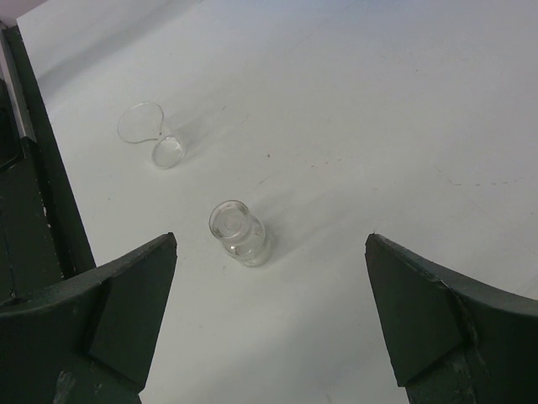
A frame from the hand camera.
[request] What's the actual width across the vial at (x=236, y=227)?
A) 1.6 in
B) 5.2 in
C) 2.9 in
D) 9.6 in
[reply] A) 1.6 in
